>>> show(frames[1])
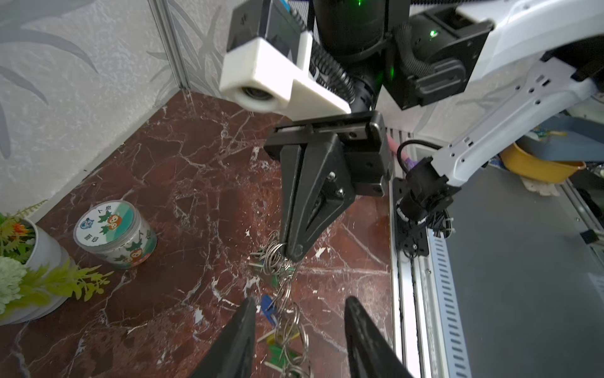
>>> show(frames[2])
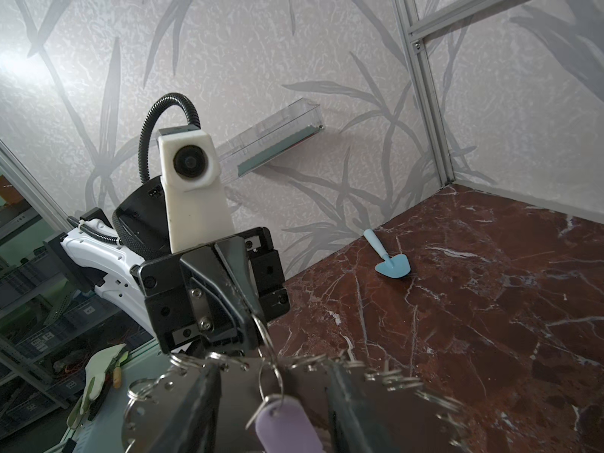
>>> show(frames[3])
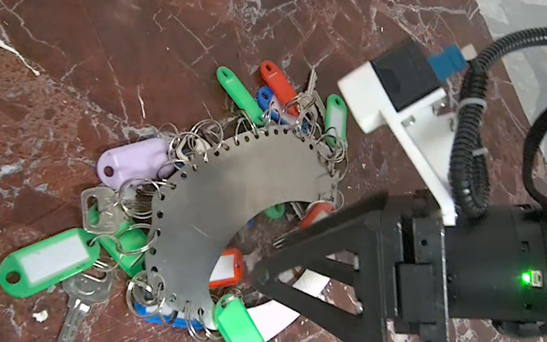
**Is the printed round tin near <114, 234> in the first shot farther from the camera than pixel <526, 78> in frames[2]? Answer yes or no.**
no

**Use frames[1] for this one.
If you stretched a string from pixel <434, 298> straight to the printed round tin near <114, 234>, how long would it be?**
about 57.6 centimeters

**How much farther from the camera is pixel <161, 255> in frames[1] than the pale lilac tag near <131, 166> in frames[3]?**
13.6 centimeters

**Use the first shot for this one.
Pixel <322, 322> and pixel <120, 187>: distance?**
about 50.7 centimeters

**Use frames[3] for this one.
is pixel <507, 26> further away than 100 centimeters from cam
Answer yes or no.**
no

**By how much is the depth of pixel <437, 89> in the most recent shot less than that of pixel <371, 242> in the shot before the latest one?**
46.6 centimeters

